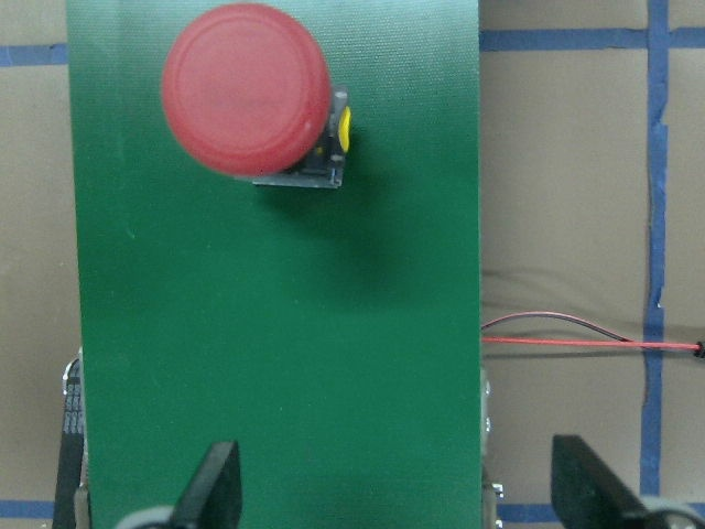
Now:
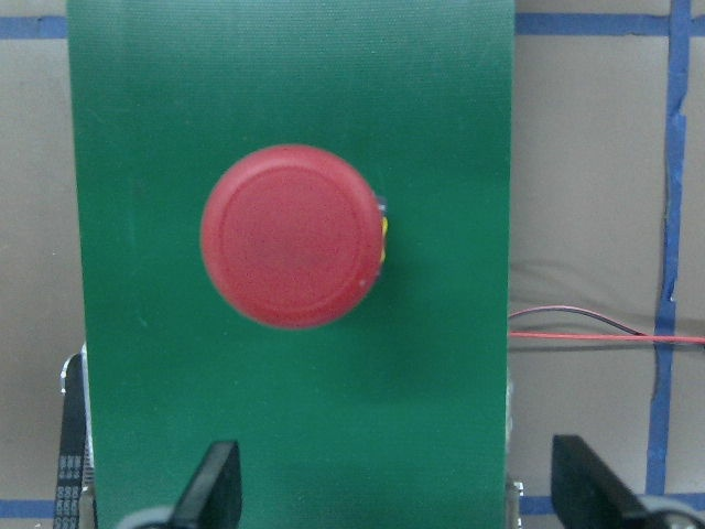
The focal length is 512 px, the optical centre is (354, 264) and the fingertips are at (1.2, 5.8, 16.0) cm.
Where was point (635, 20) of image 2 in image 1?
[613, 34]
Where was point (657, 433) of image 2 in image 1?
[649, 441]
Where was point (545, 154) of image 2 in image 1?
[529, 163]
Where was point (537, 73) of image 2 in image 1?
[518, 86]
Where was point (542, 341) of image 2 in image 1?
[529, 346]
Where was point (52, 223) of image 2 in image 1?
[61, 235]
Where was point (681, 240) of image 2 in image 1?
[667, 248]
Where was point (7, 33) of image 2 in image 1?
[22, 60]
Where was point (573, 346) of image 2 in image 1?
[560, 352]
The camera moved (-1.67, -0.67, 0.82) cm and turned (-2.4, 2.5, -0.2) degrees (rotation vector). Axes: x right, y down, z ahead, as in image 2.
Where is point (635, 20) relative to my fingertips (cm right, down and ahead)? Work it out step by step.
In image 1: (613, 34)
Lens distortion: small
Without the rotation = (613, 34) rotated by (2.4, -2.5, 0.2) degrees = (591, 14)
Shift in x = 591 - 635 = -44 px
Pixels from centre = 591 - 354 = 237 px
Depth = (focal length * move right - pixels from centre * move ahead) / shift = (512 * (-1.67) - 237 * 0.82) / (-44) = (-855.04 - 194.34) / (-44) = -1049.38 / (-44) = 23.8 cm
Right of the camera = (x - centre x) * depth / focal length = (635 - 354) * 23.8 / 512 = 13.1 cm
Down from the camera = (y - centre y) * depth / focal length = (20 - 264) * 23.8 / 512 = -11.3 cm
Offset = (right, down, depth) - fingertips = (13.1, -11.3, 23.8) - (1.2, 5.8, 16.0) = (11.9, -17.1, 7.8) cm
Between the fingers? no
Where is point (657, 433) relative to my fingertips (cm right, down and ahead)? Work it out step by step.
In image 1: (649, 441)
Lens distortion: small
Without the rotation = (649, 441) rotated by (2.4, -2.5, 0.2) degrees = (616, 414)
Shift in x = 616 - 657 = -41 px
Pixels from centre = 616 - 354 = 262 px
Depth = (focal length * move right - pixels from centre * move ahead) / shift = (512 * (-1.67) - 262 * 0.82) / (-41) = (-855.04 - 214.84) / (-41) = -1069.88 / (-41) = 26.1 cm
Right of the camera = (x - centre x) * depth / focal length = (657 - 354) * 26.1 / 512 = 15.4 cm
Down from the camera = (y - centre y) * depth / focal length = (433 - 264) * 26.1 / 512 = 8.6 cm
Offset = (right, down, depth) - fingertips = (15.4, 8.6, 26.1) - (1.2, 5.8, 16.0) = (14.2, 2.8, 10.1) cm
Between the fingers? no
